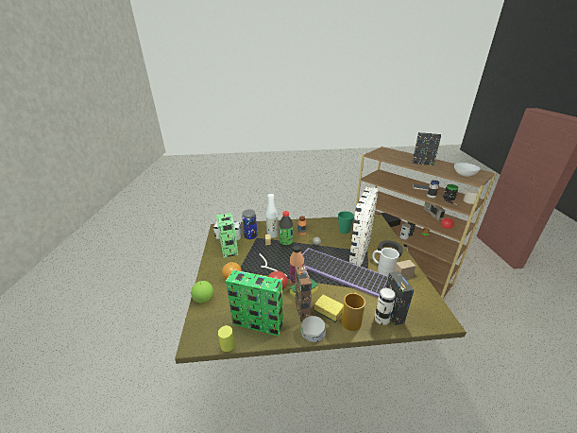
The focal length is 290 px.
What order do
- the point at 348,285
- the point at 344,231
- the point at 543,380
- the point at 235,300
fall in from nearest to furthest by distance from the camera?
1. the point at 235,300
2. the point at 348,285
3. the point at 344,231
4. the point at 543,380

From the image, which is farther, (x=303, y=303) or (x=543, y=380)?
(x=543, y=380)

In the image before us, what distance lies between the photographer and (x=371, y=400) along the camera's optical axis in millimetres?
1694

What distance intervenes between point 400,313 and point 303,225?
0.644 meters

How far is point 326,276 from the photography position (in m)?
1.225

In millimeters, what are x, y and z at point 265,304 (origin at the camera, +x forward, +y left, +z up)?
(924, 72, -285)

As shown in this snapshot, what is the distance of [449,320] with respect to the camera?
1.030 metres

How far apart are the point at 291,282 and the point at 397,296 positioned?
1.368 feet

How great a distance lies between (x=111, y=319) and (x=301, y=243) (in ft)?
5.757

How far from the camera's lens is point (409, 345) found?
6.550ft

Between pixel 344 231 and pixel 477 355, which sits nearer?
pixel 344 231

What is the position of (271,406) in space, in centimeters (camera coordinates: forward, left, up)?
(167.6, 9.8, -110.4)

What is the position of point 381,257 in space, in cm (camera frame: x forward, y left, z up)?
(121.8, -39.3, -17.7)

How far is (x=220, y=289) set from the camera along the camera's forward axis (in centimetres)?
117.8

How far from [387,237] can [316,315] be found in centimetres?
63.4

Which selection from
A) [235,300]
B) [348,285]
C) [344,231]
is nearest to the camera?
[235,300]

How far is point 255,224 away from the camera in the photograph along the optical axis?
1.448m

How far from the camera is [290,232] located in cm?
137.7

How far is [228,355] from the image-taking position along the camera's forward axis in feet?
3.076

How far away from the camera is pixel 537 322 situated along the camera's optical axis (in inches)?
84.29

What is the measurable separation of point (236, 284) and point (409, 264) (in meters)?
0.717

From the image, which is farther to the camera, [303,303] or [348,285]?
[348,285]

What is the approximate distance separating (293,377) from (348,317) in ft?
3.597
